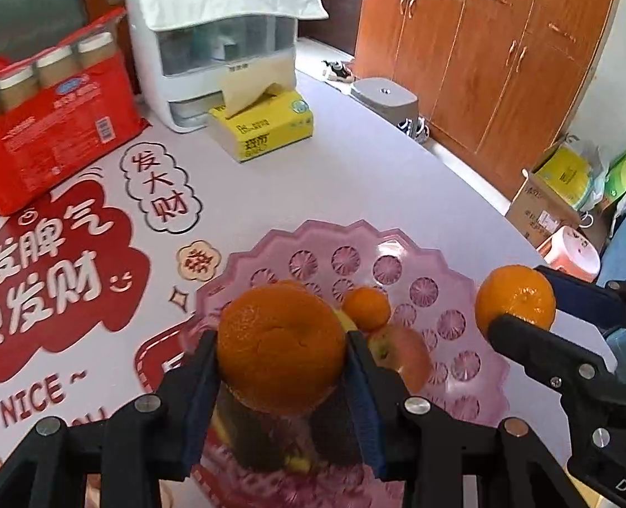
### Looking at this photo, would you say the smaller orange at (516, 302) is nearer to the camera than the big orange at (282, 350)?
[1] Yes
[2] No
[2]

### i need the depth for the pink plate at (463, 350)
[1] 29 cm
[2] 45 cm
[1]

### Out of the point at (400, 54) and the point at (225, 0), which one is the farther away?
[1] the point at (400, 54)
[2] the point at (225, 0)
[1]

